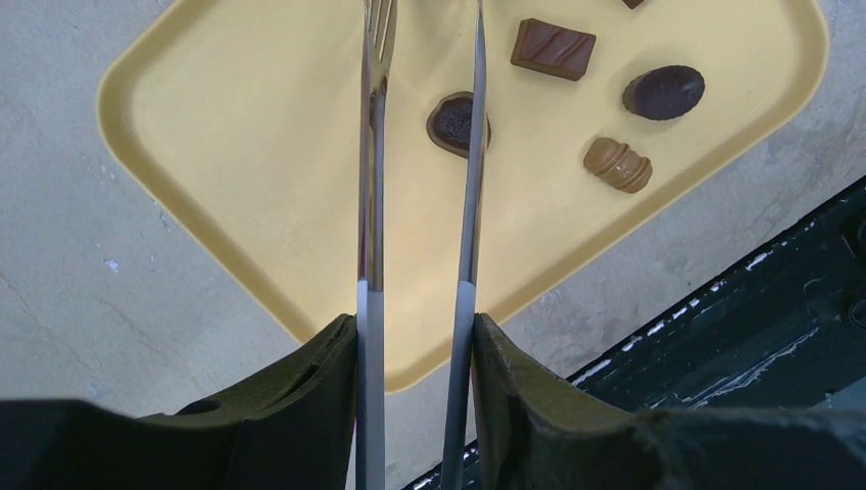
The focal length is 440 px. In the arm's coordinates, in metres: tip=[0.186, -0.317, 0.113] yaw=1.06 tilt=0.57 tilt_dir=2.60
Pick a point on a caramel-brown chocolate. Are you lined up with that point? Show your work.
Caramel-brown chocolate: pixel (615, 163)
Going straight down, the gripper lands at: (420, 249)
Offset right in the image ≈ 0.098 m
Offset up in the image ≈ 0.049 m
Image right, in the arm's axes = (cos(yaw), sin(yaw)) = (cos(1.06), sin(1.06)) = (0.489, 0.872)
Image up, in the arm's axes = (-sin(yaw), cos(yaw)) = (-0.872, 0.489)
Move = offset right * image right + offset up * image up = 0.098 * (0.489, 0.872) + 0.049 * (-0.872, 0.489) = (0.005, 0.109) m
Goal = tip + move = (0.186, -0.317) + (0.005, 0.109) = (0.191, -0.208) m
Length of the move = sqrt(0.005^2 + 0.109^2) = 0.109 m
Lined up (within 0.02 m)? 0.109 >= 0.02, so no
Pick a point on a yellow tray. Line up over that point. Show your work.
Yellow tray: pixel (230, 91)
Going straight down, the gripper lands at: (420, 249)
Offset right in the image ≈ -0.093 m
Offset up in the image ≈ 0.082 m
Image right, in the arm's axes = (cos(yaw), sin(yaw)) = (cos(1.06), sin(1.06)) = (0.489, 0.872)
Image up, in the arm's axes = (-sin(yaw), cos(yaw)) = (-0.872, 0.489)
Move = offset right * image right + offset up * image up = -0.093 * (0.489, 0.872) + 0.082 * (-0.872, 0.489) = (-0.117, -0.041) m
Goal = tip + move = (0.186, -0.317) + (-0.117, -0.041) = (0.069, -0.358) m
Length of the move = sqrt((-0.117)^2 + (-0.041)^2) = 0.124 m
Lined up before moving (within 0.02 m)? 0.124 >= 0.02, so no
